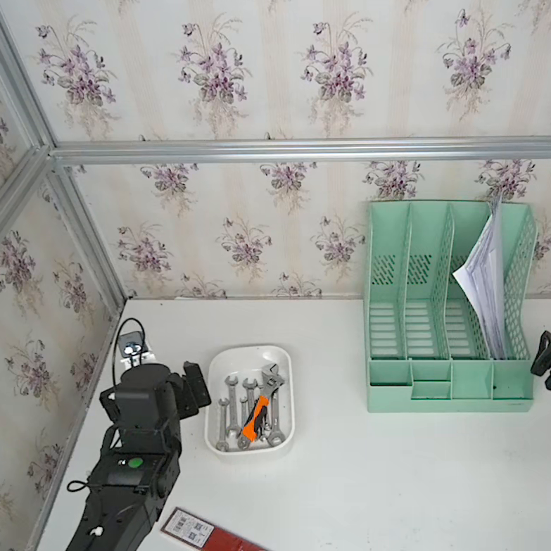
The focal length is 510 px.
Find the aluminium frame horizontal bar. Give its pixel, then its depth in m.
(144, 145), 0.974 m
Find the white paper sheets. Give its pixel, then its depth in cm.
(480, 271), 90.9 cm
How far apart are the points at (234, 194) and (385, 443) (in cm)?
59.7
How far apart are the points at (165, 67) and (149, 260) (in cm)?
44.2
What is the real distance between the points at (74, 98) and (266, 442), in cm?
70.2
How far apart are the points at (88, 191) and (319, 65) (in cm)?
52.9
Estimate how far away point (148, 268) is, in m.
1.198
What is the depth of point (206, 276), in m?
1.232
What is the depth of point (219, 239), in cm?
114.8
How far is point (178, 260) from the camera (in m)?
1.181
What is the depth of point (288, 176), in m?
1.040
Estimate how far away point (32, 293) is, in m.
0.947
